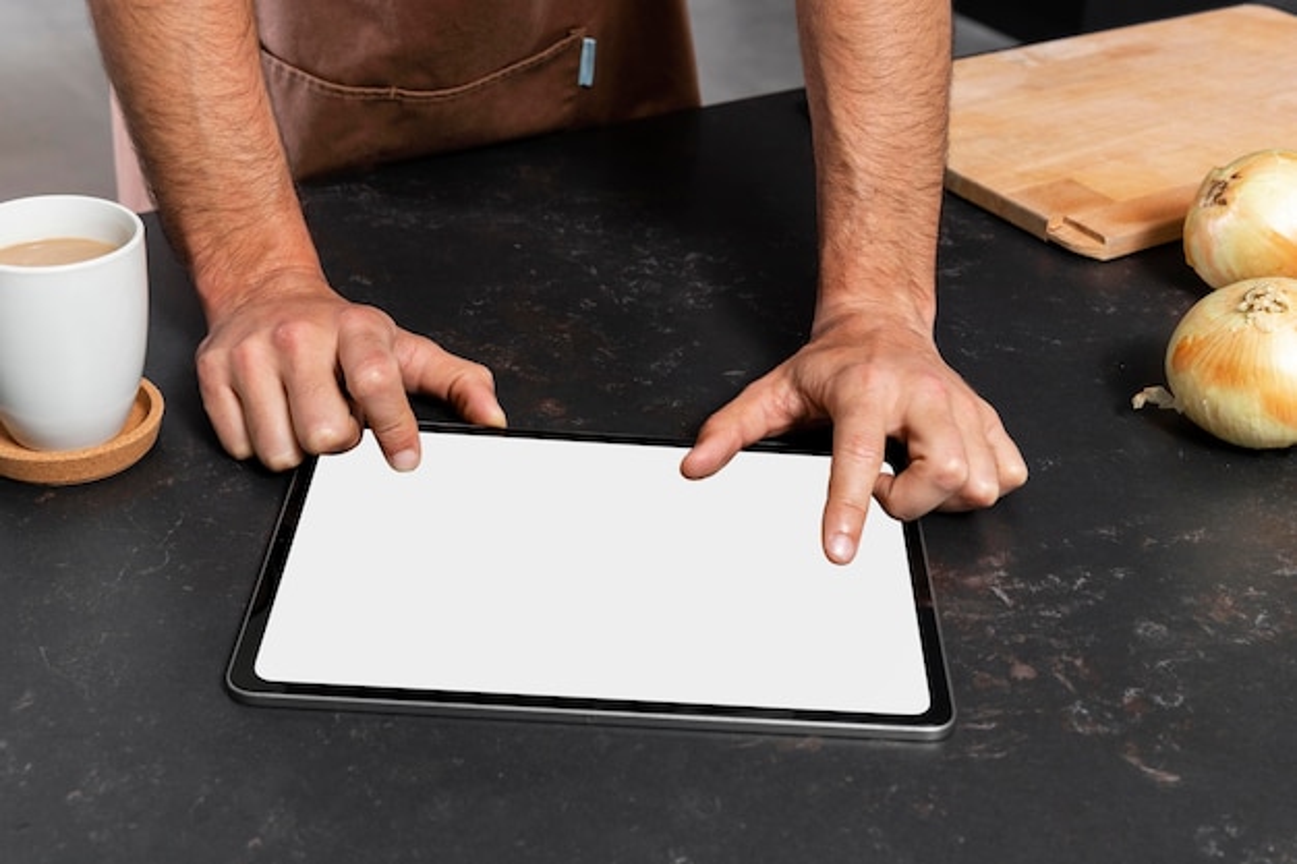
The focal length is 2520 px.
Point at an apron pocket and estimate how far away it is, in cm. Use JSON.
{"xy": [419, 112], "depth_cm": 129.5}
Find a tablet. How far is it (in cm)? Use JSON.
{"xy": [593, 595], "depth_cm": 91.5}
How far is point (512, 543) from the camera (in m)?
0.940
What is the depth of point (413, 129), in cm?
130.3
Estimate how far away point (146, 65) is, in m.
1.067
